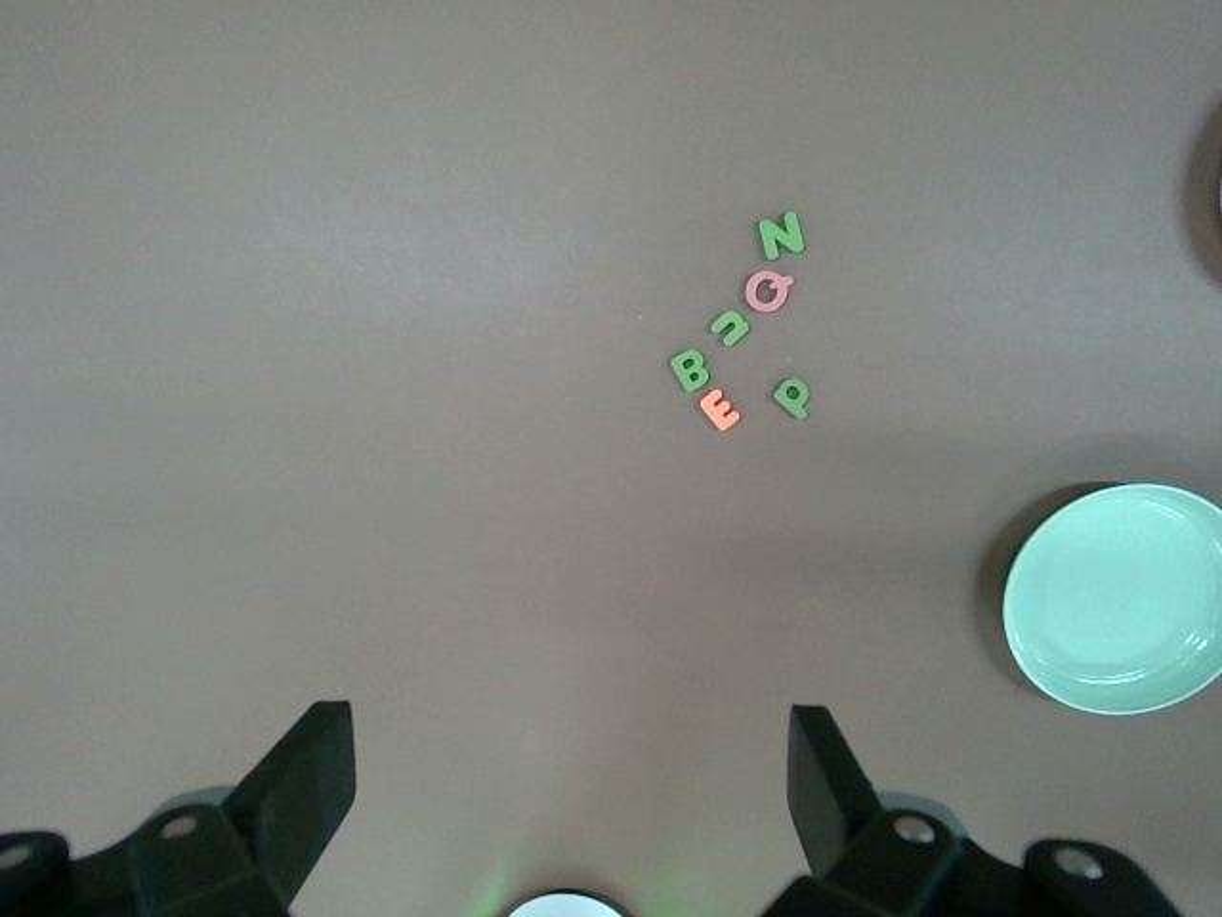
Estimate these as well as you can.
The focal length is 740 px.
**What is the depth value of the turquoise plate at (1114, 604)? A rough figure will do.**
623 mm

